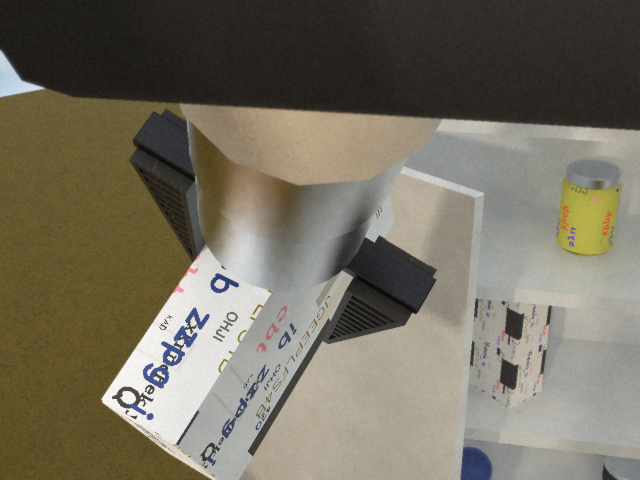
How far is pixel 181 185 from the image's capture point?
1.097 ft

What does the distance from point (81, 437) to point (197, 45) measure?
2.215 m

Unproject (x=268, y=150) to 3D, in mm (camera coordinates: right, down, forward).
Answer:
(-10, -18, 195)

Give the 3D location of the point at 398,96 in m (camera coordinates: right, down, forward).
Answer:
(0.011, -0.021, 0.140)

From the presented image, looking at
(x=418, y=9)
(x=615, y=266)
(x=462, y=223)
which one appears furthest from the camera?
(x=615, y=266)

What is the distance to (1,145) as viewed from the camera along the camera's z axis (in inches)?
154.22

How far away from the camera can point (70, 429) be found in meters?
2.256

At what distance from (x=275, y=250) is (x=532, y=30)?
161mm

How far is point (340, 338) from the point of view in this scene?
406mm

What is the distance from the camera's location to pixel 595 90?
13.2 cm

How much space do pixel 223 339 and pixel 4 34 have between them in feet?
0.888

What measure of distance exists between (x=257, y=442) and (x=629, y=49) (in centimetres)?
37.3

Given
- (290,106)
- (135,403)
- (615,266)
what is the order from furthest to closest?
1. (615,266)
2. (135,403)
3. (290,106)

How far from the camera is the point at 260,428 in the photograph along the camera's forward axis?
1.521 ft

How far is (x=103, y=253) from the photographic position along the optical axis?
3061 mm

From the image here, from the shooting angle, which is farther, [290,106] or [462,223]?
[462,223]

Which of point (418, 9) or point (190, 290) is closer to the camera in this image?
point (418, 9)

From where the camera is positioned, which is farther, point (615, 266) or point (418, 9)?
point (615, 266)

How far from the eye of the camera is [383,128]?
0.183 m

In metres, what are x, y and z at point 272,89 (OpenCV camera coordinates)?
(-0.007, -0.022, 0.143)

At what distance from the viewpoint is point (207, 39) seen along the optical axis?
0.133m

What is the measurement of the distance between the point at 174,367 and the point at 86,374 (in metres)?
2.148

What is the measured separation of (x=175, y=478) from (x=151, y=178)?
1.859 meters
